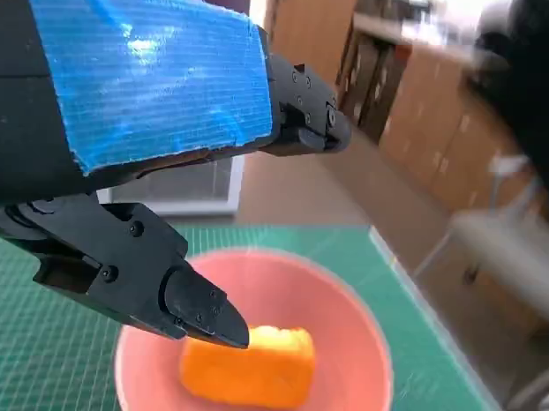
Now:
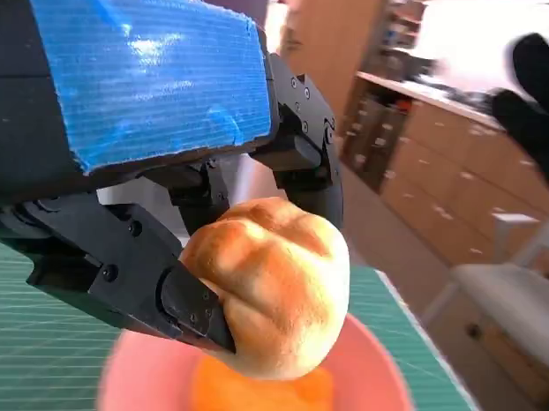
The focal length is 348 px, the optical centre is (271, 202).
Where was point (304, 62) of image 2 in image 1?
[296, 13]
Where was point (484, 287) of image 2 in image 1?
[478, 235]
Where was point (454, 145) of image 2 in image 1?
[451, 93]
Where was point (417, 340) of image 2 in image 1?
[403, 296]
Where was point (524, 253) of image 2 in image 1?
[519, 199]
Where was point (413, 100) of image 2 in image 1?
[408, 49]
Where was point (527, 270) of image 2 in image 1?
[521, 215]
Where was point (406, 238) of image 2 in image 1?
[405, 190]
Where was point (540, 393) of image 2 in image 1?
[530, 328]
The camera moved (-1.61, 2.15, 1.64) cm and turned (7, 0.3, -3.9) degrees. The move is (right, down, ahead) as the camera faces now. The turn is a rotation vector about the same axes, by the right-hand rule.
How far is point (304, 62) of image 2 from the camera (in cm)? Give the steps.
Match in image 1: (296, 13)
Lens distortion: small
Corrected for the turn = (296, 13) rotated by (-7, -0.3, 3.9) degrees = (304, 67)
Disparity in y = 67 − 62 = 5 px, too small to triangulate
Depth by eye ≈ 354.3 cm
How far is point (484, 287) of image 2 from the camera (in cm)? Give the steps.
Match in image 1: (478, 235)
Lens distortion: small
Corrected for the turn = (478, 235) rotated by (-7, -0.3, 3.9) degrees = (476, 293)
Disparity in x = 476 − 484 = -8 px, too small to triangulate
Depth by eye ≈ 117.2 cm
